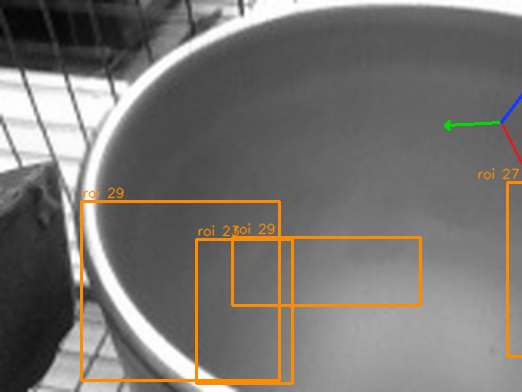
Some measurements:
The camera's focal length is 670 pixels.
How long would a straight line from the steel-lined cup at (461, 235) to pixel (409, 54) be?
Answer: Roughly 3.8 centimetres in a straight line.
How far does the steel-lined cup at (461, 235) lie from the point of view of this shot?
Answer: Maybe 12.7 centimetres.
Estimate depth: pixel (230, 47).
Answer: It's roughly 10.2 centimetres from the lens.
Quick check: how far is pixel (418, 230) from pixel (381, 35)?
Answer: It comes to 4.0 centimetres.
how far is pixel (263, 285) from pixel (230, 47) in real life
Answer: ~4.5 centimetres
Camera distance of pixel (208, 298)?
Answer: Estimated at 11.4 centimetres.
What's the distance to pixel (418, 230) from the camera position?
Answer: Maybe 12.9 centimetres.
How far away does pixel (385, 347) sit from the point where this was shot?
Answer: Close to 13.4 centimetres.
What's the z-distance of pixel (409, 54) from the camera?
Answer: 11.3 centimetres, roughly.
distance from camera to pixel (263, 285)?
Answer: About 12.5 centimetres.
